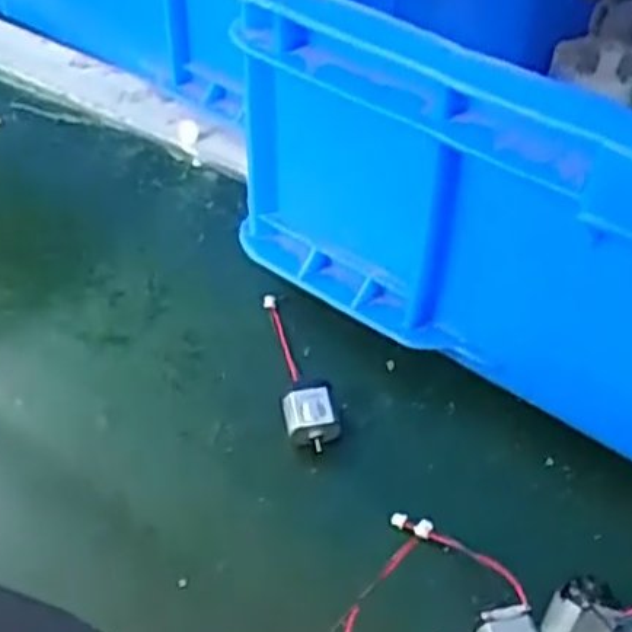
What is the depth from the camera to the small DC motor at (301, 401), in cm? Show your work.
Opposite edges: (273, 295), (306, 446)
Physical span across the view ≈ 6.2 cm
Span in the image = √((306 − 273)² + (446 − 295)²) = 155 px
Focal length ≈ 900 px
Depth = focal length × physical span / span in the image = 900 × 6.2 / 155 = 36.0 cm
